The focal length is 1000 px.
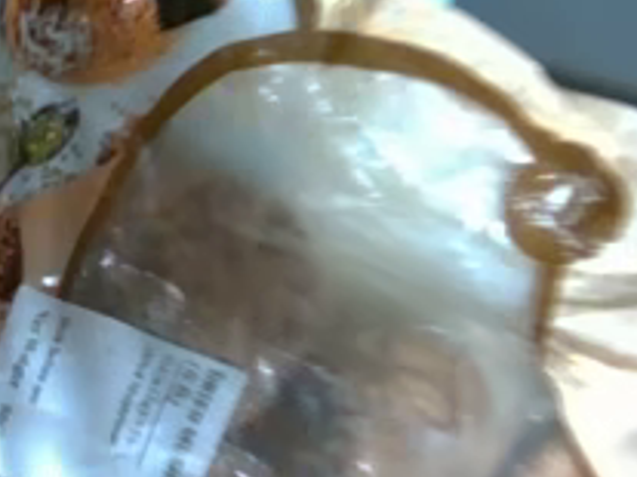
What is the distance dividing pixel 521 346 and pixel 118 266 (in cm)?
7.9

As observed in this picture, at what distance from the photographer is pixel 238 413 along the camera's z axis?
0.557 ft

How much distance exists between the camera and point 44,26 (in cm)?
16.6

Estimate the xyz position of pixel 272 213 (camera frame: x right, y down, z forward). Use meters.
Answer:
(-0.009, -0.004, 0.177)

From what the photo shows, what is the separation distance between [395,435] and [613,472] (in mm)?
46

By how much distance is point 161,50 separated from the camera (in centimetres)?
16.9

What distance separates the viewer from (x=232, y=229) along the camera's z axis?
172 mm

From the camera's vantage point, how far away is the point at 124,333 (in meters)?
0.162

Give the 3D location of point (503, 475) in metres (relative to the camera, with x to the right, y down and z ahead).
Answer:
(0.033, 0.044, 0.194)

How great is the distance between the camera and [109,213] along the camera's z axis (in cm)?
16.4

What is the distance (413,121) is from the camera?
0.192 m

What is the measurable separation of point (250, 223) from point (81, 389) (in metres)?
0.040

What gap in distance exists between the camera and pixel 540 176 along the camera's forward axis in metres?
0.202

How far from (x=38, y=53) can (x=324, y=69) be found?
5.0 centimetres

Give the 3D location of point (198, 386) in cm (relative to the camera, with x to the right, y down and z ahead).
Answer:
(-2.0, 2.5, 16.7)

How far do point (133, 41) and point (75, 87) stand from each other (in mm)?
12

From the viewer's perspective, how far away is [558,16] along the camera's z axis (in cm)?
23.0
